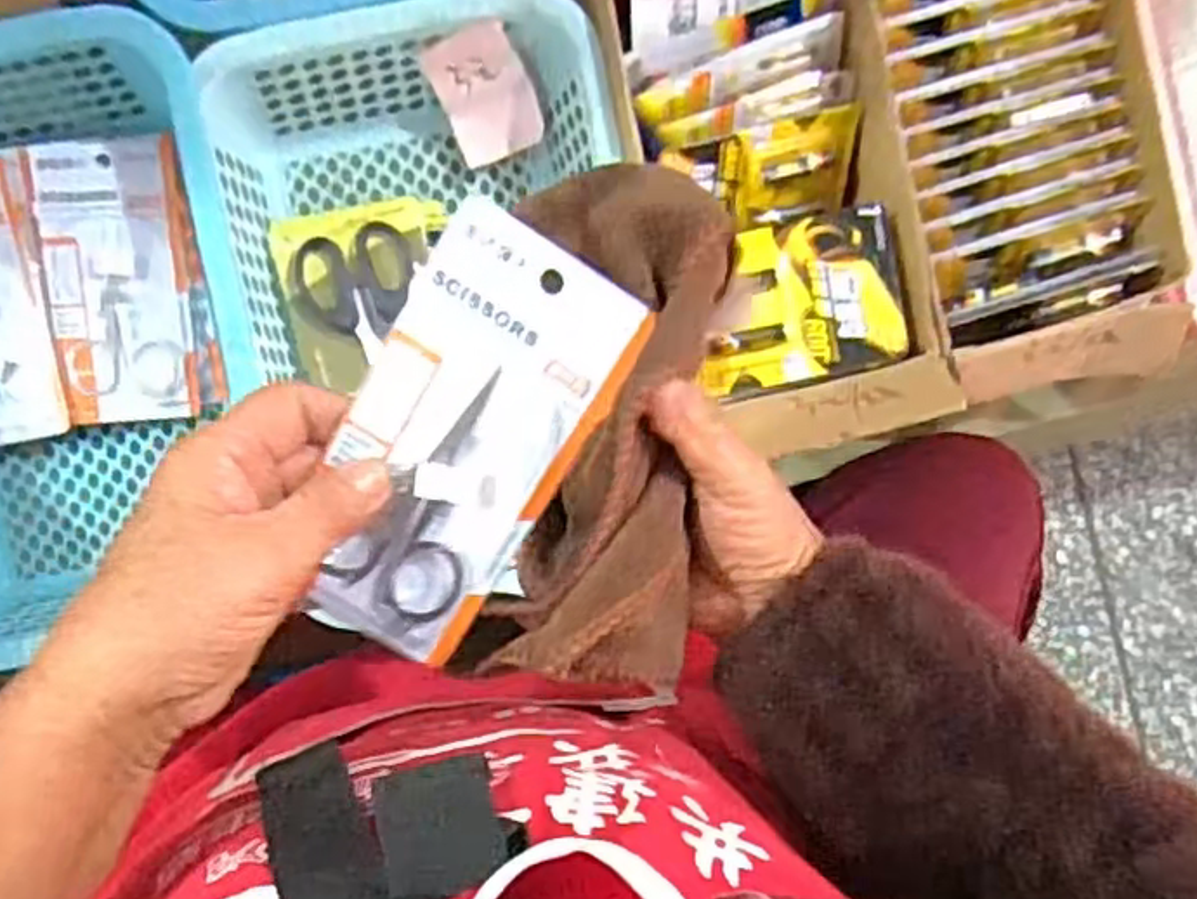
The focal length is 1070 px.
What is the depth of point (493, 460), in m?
0.365
